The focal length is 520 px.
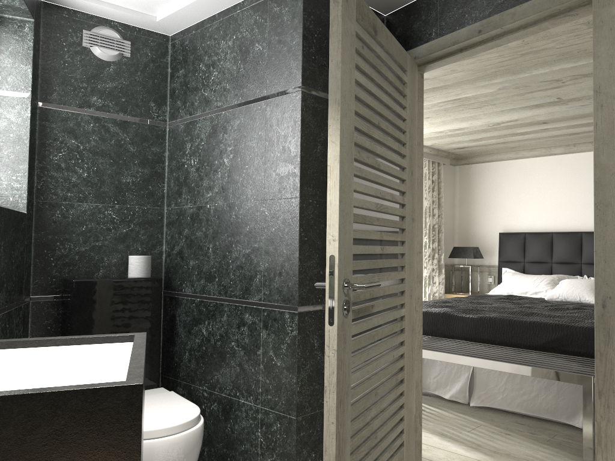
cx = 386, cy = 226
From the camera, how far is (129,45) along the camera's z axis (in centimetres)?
336

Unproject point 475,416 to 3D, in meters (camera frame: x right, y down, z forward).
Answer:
(0.73, 1.56, 4.31)

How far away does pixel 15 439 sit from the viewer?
1118mm

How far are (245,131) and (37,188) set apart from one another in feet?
4.14

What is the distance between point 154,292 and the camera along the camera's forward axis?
3.21 m

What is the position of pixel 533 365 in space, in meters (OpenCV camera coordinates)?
(1.04, 0.99, 3.74)

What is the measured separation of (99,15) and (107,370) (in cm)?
243

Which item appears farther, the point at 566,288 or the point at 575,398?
the point at 566,288

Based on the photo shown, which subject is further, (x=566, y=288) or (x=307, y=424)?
(x=566, y=288)

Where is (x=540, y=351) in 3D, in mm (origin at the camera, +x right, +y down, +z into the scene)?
(1246, 1008, 4234)

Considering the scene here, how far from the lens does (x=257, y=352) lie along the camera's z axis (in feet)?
9.25

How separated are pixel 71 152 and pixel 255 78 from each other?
4.07 feet

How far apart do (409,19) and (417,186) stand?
0.97 meters

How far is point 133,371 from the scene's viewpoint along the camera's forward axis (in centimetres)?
133

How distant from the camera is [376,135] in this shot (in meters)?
2.39

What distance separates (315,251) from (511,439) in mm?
2188

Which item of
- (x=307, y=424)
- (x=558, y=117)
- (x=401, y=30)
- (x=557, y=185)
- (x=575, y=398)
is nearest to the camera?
(x=307, y=424)

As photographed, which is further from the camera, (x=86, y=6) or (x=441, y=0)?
(x=86, y=6)

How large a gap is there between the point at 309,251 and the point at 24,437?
1653mm

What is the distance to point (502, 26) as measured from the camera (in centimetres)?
252

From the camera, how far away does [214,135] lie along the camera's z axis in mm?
3165

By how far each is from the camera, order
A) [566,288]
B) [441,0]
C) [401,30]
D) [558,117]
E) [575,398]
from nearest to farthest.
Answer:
[441,0] → [401,30] → [575,398] → [558,117] → [566,288]

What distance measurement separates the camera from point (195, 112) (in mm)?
3313
